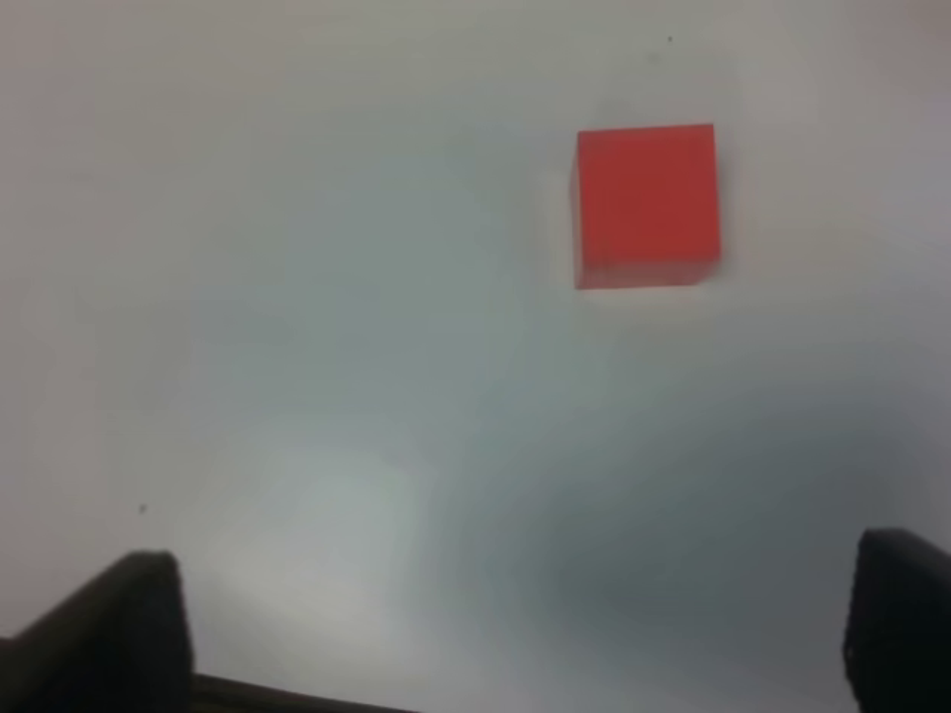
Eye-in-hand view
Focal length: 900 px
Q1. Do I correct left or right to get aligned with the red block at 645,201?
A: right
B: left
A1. A

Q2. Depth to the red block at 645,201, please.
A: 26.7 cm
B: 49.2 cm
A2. A

